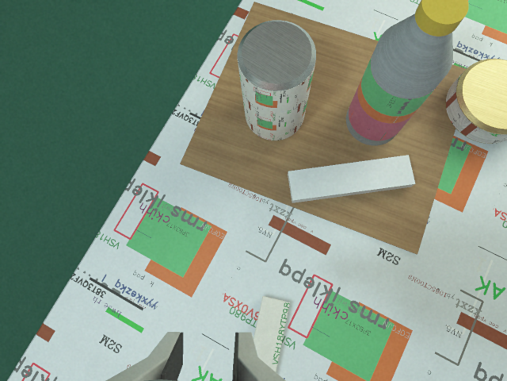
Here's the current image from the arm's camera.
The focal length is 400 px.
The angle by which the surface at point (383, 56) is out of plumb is 24°.
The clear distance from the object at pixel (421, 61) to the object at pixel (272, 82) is 5 cm.
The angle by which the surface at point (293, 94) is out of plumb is 0°.
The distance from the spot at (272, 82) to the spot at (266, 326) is 23 cm.
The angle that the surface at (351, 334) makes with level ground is 0°.
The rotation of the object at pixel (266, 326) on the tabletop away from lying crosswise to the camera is 77°.
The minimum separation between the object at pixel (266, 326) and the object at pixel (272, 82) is 16 cm.
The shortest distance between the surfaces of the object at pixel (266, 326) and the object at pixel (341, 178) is 10 cm.
